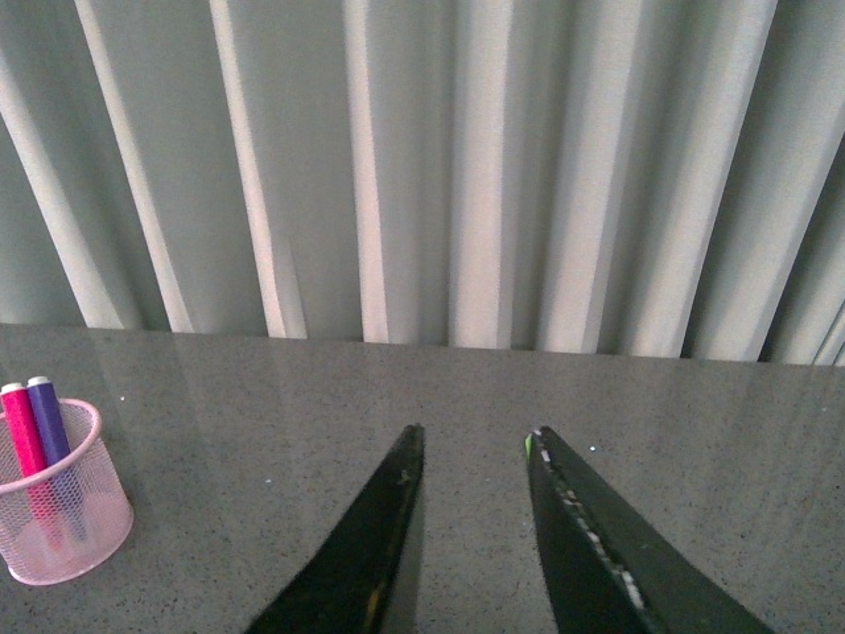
[INFO] depth at the cup at (65, 507): 33.4 centimetres.
[INFO] Aim at the cup at (65, 507) image vertical direction: Down.
[INFO] the cup at (65, 507) sideways correction: 23.8 centimetres left.
